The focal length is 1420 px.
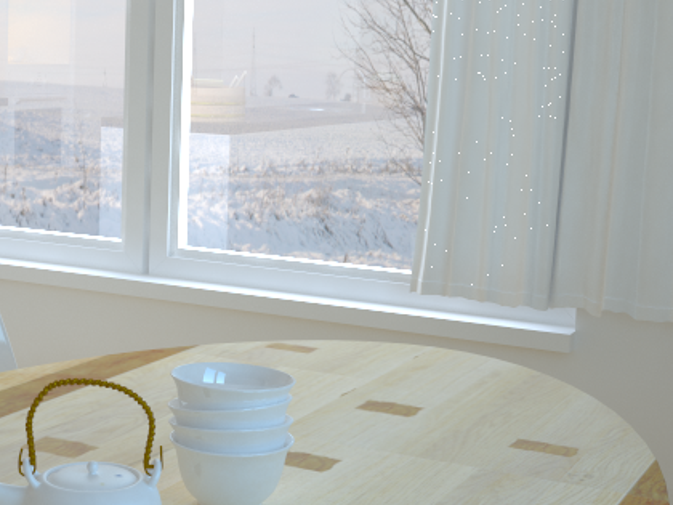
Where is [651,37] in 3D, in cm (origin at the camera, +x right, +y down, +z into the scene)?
(78, -54, 359)

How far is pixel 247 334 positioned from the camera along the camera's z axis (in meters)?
4.22

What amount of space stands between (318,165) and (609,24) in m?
0.98

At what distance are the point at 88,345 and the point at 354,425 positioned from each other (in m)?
2.48

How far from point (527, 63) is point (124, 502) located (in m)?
2.48

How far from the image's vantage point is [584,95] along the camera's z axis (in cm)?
366

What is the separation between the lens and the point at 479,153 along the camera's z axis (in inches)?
148

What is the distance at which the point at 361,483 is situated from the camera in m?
1.84

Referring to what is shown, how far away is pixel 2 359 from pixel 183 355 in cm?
49

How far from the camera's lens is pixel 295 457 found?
1.94 m

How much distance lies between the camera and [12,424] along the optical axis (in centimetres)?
203

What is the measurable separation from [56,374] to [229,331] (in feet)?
6.31

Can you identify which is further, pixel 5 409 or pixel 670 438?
pixel 670 438

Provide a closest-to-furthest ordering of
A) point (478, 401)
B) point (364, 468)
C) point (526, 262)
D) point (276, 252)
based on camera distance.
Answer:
point (364, 468) < point (478, 401) < point (526, 262) < point (276, 252)

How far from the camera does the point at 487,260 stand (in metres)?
3.76

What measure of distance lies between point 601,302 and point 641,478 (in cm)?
178

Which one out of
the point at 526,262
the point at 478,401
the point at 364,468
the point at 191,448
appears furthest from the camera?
the point at 526,262

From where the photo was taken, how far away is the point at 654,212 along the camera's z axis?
363 centimetres

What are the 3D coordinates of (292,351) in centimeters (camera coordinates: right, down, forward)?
(-8, 18, 258)

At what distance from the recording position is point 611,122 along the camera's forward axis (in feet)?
11.9

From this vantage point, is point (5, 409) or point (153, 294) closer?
point (5, 409)

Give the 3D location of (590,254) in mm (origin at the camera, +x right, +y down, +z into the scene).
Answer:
(645, 2, 3690)
